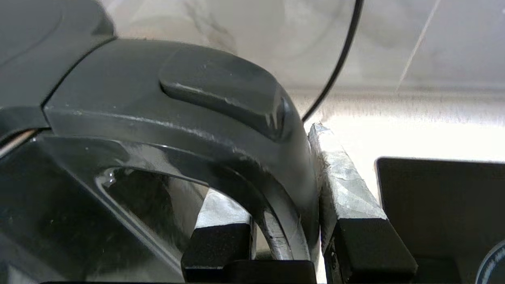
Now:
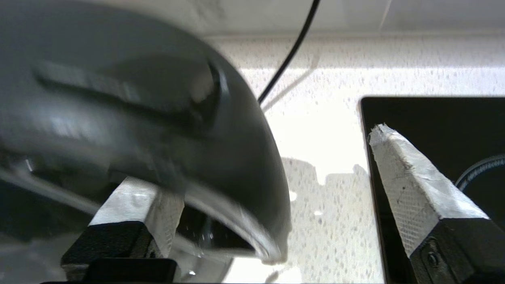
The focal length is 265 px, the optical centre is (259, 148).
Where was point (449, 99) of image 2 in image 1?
[470, 163]
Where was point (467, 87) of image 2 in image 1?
[489, 151]
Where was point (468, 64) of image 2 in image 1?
[489, 126]
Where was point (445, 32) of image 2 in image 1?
[464, 94]
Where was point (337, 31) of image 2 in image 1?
[353, 89]
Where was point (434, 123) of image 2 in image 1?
[455, 190]
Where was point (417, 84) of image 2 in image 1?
[435, 145]
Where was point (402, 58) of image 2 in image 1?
[419, 117]
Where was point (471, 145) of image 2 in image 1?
[496, 217]
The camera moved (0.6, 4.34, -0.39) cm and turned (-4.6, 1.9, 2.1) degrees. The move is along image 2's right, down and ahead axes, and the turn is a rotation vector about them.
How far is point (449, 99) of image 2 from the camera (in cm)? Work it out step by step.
In image 1: (470, 163)
Lens distortion: small
Without the rotation = (470, 163) rotated by (4.6, -1.9, -2.1) degrees = (456, 134)
Shift in y = 134 - 99 = 35 px
Pixels from centre = 134 - 148 = -14 px
Depth = (focal length · move down - pixels from centre · move ahead) / shift = (265 · 4.34 - (-14) · (-0.39)) / 35 = (1150.1 - 5.46) / 35 = 1144.64 / 35 = 32.7 cm
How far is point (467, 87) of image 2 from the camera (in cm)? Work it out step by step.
In image 1: (489, 151)
Lens distortion: small
Without the rotation = (489, 151) rotated by (4.6, -1.9, -2.1) degrees = (474, 122)
Shift in y = 122 - 87 = 35 px
Pixels from centre = 122 - 148 = -26 px
Depth = (focal length · move down - pixels from centre · move ahead) / shift = (265 · 4.34 - (-26) · (-0.39)) / 35 = (1150.1 - 10.14) / 35 = 1139.96 / 35 = 32.6 cm
